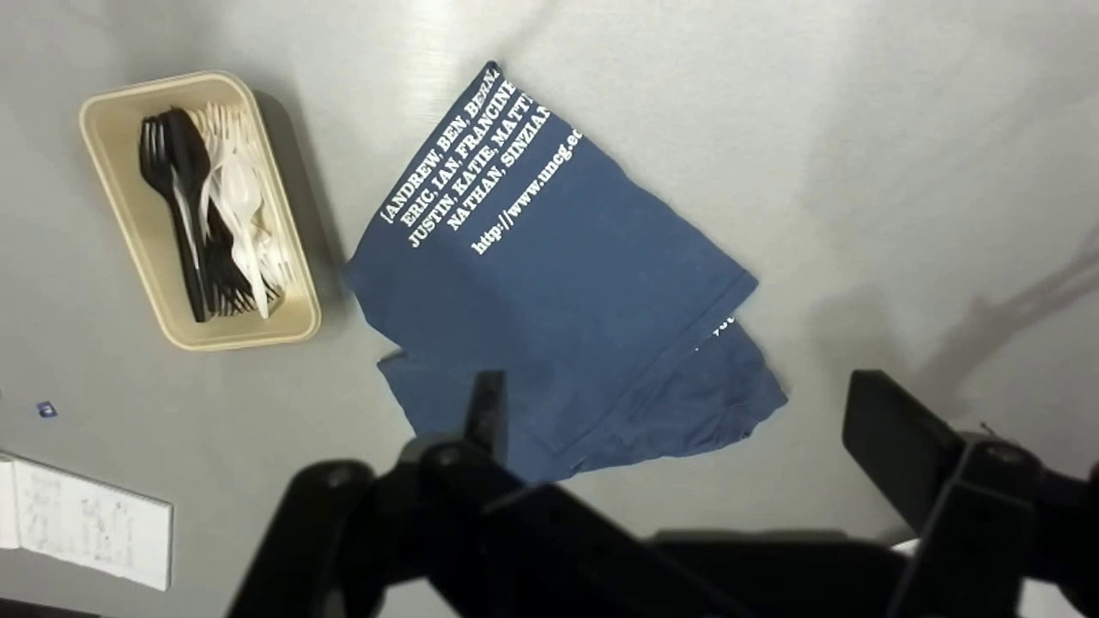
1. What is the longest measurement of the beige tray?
Approx. 225 millimetres.
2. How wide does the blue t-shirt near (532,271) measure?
Approx. 279 millimetres.
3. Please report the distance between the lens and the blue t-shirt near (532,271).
Approx. 546 millimetres.
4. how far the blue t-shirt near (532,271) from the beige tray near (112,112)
Approx. 364 millimetres.
